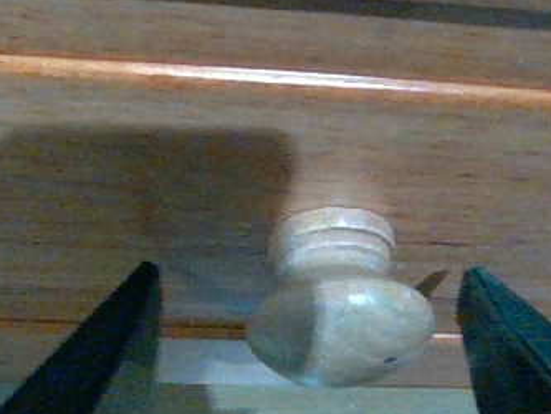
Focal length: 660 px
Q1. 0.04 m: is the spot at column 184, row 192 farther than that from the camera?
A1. yes

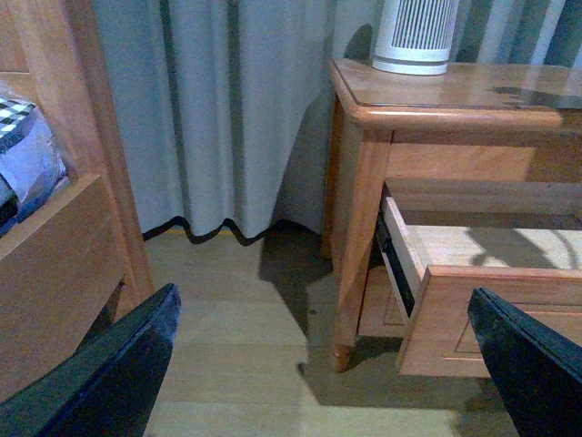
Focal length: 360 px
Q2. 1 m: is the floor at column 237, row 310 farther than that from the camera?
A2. no

